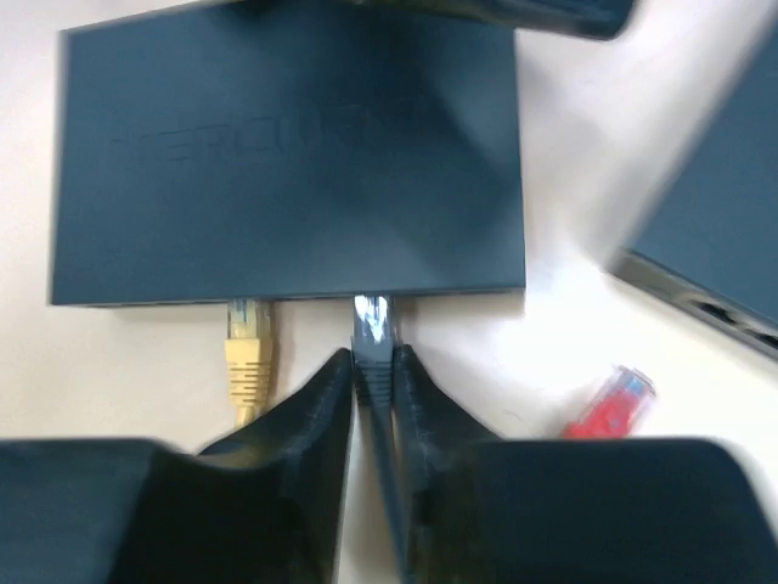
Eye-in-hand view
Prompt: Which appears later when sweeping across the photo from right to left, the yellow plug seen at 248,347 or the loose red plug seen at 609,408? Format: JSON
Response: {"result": "the yellow plug"}

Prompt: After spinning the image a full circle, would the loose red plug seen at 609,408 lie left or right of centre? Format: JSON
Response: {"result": "right"}

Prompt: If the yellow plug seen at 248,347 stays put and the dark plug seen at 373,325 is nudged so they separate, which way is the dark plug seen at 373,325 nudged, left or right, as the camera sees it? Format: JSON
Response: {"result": "right"}

